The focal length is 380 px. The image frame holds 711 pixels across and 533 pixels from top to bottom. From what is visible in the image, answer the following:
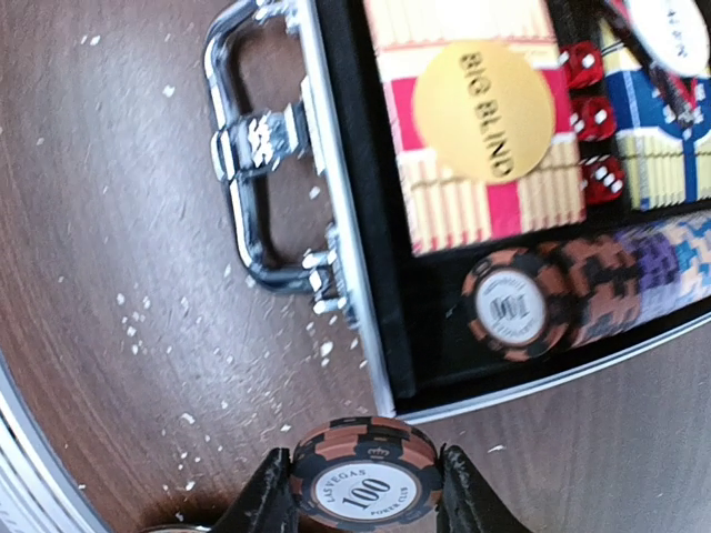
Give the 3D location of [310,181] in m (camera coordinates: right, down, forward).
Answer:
(-0.018, -0.030, 0.135)

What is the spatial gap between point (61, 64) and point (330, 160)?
0.467ft

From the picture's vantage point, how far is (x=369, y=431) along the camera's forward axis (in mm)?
85

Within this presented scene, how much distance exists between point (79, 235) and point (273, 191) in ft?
0.30

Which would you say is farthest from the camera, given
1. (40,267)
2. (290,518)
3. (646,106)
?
(40,267)

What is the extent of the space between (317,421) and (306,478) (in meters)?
0.07

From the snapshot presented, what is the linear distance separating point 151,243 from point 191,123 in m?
0.05

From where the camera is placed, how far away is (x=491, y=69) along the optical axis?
0.10m

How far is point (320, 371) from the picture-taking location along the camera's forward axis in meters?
0.15

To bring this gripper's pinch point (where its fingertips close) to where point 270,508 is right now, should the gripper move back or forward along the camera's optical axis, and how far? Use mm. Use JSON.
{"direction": "back", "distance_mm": 23}

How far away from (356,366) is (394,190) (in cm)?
7.7

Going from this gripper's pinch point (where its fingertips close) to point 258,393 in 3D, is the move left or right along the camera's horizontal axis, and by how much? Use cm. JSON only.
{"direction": "left", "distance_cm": 4.6}

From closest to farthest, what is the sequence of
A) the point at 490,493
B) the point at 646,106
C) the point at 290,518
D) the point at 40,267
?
the point at 490,493 < the point at 290,518 < the point at 646,106 < the point at 40,267

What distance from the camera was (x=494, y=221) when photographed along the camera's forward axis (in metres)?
0.12

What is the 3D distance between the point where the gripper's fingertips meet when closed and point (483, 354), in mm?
62

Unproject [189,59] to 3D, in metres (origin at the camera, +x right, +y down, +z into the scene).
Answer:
(-0.067, -0.080, 0.123)

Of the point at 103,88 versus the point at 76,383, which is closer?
the point at 103,88

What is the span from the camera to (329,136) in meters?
0.10

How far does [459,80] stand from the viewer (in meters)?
0.10

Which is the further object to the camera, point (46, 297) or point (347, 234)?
point (46, 297)

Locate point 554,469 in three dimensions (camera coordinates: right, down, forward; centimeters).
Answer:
(11.0, 11.7, 17.3)

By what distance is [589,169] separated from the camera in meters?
0.12

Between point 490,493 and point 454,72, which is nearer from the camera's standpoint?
point 490,493

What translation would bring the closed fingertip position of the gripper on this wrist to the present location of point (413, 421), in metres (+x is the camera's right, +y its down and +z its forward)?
(0.016, -0.001, 0.029)

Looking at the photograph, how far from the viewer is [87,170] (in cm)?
12.8

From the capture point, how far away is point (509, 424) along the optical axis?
163 mm

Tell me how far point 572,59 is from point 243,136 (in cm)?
12.3
